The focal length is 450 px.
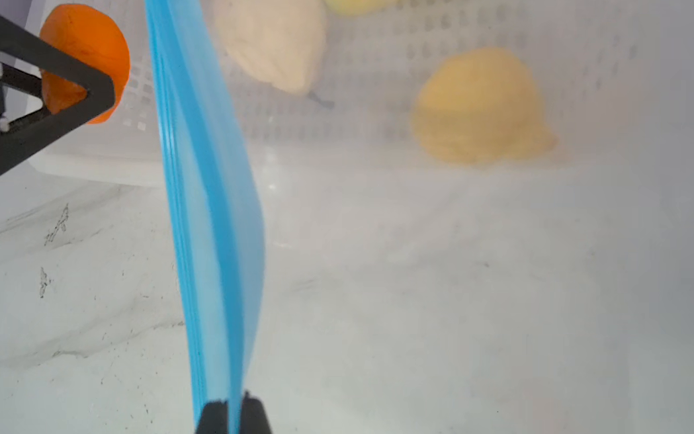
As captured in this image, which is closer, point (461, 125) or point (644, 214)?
point (461, 125)

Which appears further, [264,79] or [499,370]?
[264,79]

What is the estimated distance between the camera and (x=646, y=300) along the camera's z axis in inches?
9.62

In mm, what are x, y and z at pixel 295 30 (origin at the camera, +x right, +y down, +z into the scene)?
(-32, -105, 261)

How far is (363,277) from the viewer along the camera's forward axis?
28.6 centimetres

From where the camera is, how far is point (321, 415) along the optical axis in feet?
0.935

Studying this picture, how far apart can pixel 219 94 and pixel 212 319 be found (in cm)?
3.9

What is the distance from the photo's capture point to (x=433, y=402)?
10.50 inches

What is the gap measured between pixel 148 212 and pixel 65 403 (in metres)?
0.177

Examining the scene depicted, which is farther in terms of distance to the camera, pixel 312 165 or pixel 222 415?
pixel 312 165

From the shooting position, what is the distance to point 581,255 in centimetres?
25.3

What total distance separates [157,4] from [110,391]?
35.3 cm

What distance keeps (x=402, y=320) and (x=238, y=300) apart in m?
0.212

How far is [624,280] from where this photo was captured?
24.7 centimetres

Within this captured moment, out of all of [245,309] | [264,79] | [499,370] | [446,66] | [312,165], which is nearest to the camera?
[245,309]

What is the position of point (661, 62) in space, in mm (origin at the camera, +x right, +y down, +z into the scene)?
(88, -44, 156)

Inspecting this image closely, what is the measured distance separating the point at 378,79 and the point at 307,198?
0.085 metres

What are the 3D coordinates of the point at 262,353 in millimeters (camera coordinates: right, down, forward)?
(-59, 85, 303)

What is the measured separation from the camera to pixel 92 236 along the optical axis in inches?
14.71

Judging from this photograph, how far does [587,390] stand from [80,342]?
35.9 centimetres

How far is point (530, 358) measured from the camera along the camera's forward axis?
25.6cm

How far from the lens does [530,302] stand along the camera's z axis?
258mm

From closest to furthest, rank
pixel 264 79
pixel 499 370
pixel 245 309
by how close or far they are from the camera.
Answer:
1. pixel 245 309
2. pixel 499 370
3. pixel 264 79
